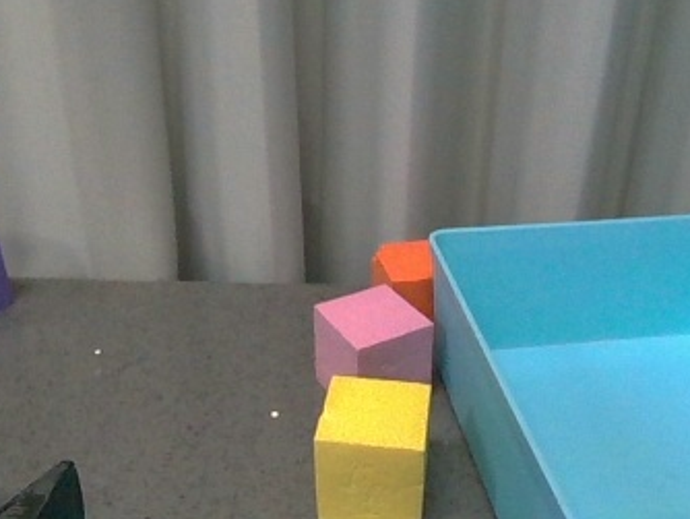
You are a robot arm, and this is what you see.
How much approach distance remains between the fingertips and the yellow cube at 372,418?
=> 28.0 cm
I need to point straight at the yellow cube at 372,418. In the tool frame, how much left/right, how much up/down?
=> right: 1.1 cm; down: 21.1 cm
